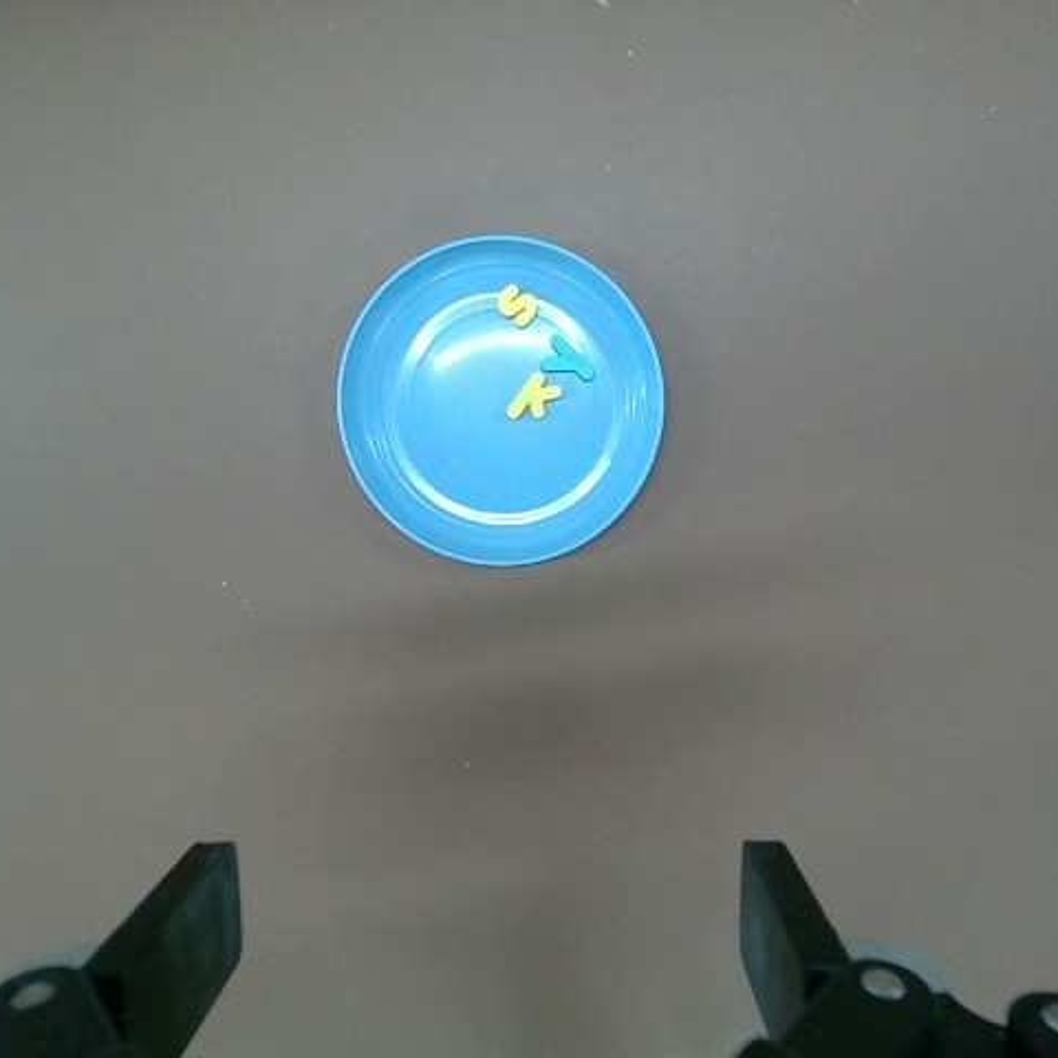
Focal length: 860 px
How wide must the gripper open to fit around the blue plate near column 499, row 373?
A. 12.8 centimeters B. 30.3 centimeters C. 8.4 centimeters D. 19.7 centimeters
D. 19.7 centimeters
